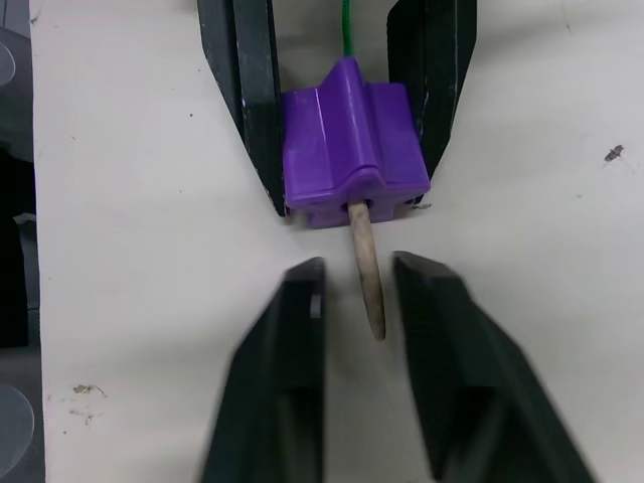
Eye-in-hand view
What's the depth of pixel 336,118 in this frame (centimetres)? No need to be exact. 9 centimetres
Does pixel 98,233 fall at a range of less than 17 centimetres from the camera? yes
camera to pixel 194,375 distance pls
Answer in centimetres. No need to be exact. 10 centimetres
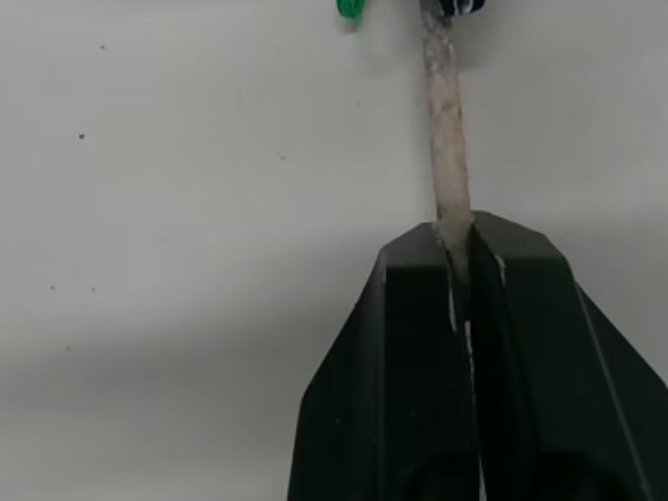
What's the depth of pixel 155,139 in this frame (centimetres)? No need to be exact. 11 centimetres
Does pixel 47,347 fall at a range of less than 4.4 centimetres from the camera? no
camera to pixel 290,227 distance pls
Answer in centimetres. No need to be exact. 11 centimetres
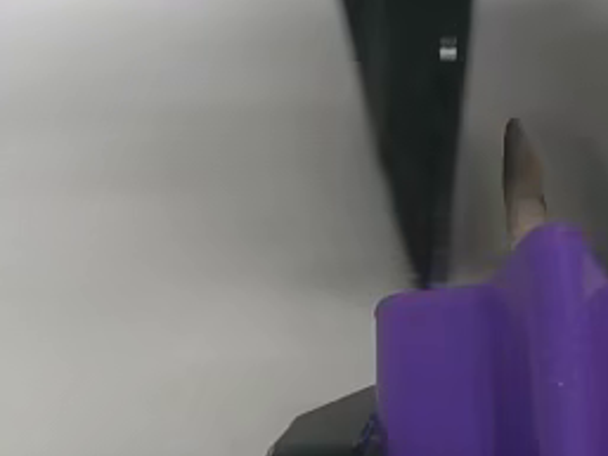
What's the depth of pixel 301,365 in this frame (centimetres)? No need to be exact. 11 centimetres
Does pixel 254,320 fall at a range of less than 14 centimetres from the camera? yes
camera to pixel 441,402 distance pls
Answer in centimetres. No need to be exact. 8 centimetres
